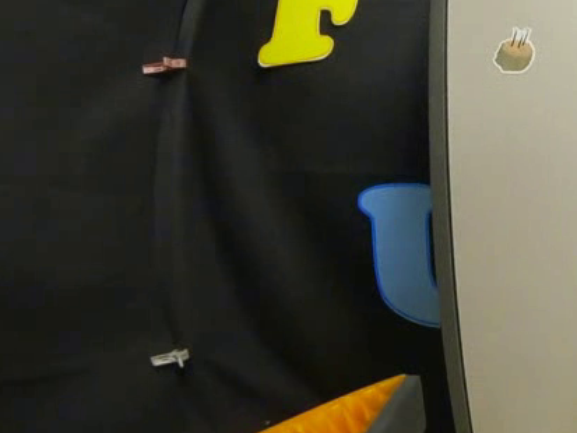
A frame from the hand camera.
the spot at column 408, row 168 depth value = 787 mm
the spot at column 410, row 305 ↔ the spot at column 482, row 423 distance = 410 mm
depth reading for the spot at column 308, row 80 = 881 mm
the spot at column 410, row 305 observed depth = 803 mm
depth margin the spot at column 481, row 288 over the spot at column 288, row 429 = 265 mm
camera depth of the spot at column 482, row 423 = 400 mm
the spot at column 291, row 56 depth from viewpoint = 900 mm
